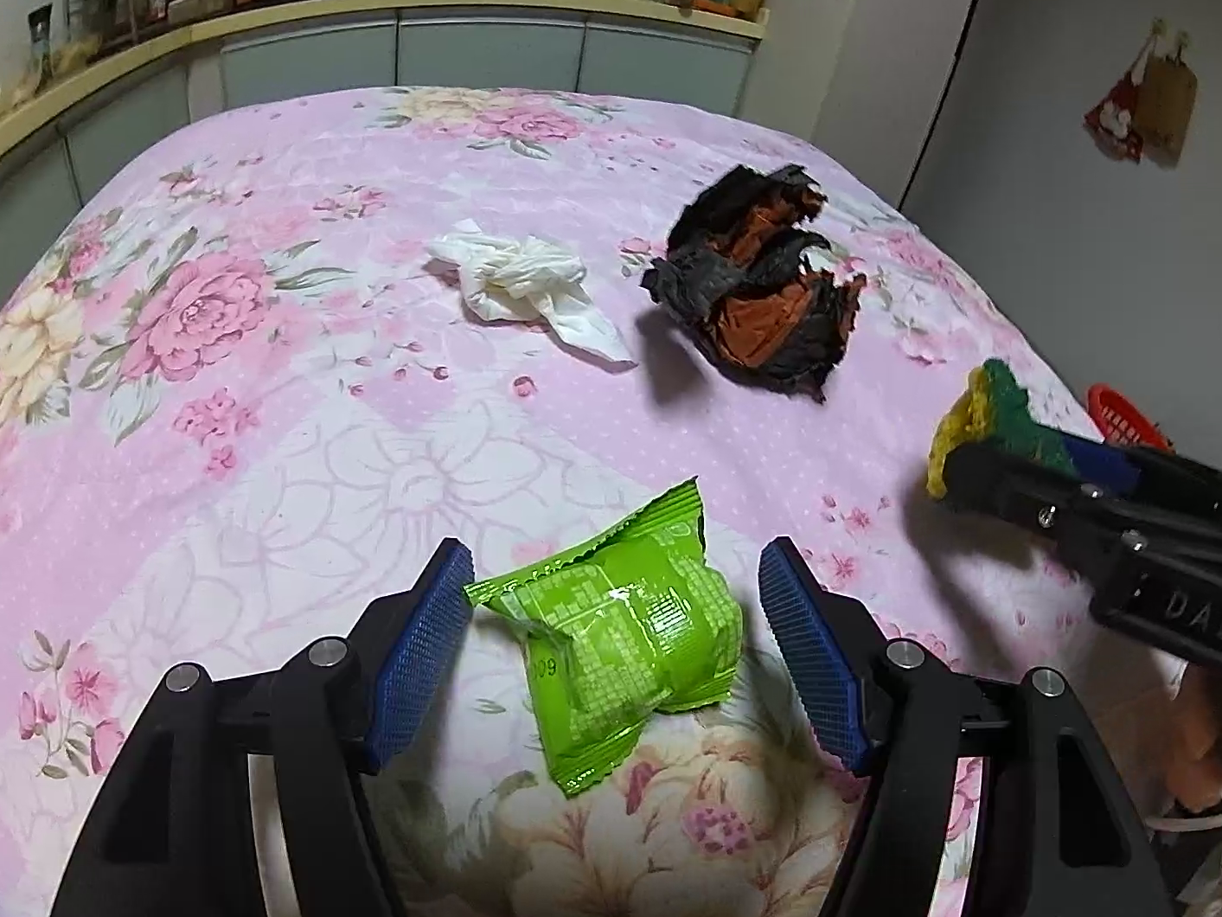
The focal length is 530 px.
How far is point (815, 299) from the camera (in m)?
0.173
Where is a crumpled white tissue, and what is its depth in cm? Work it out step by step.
Position in the image: (527, 284)
Edges: (525, 324), (553, 243)
Span in the image = √((553 − 525)² + (324 − 243)²) = 86 px
Actual span ≈ 3.2 cm
Distance = focal length × actual span / span in the image = 530 × 3.2 / 86 = 19.7 cm
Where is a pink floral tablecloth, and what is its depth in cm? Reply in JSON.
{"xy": [267, 405], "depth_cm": 14.9}
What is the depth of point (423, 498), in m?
0.138
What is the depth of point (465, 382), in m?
0.171
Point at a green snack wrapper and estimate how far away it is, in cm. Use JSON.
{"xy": [626, 634], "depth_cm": 10.2}
